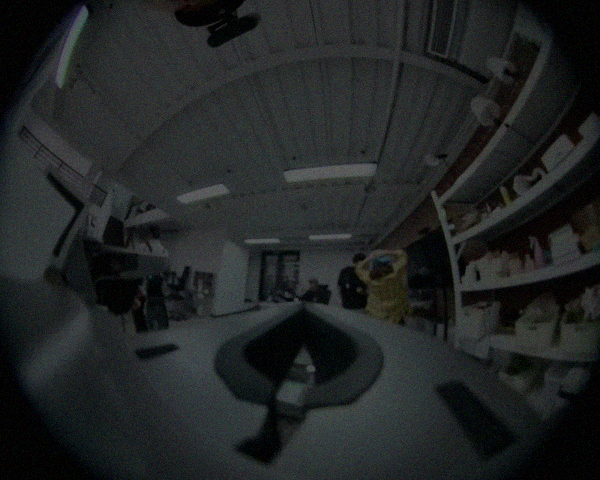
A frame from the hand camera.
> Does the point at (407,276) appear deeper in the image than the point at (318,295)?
No.
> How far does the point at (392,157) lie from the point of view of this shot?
Approximately 5.8 ft.
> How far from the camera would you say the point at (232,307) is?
The camera is 13.0 ft from the point at (232,307).
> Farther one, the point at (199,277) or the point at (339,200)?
My answer is the point at (199,277).
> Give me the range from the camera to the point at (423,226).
Roughly 6.8 ft.
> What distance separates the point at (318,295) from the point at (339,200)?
Around 6.6 ft, point to point.
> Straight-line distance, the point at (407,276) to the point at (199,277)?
Somewhere around 16.9 ft.
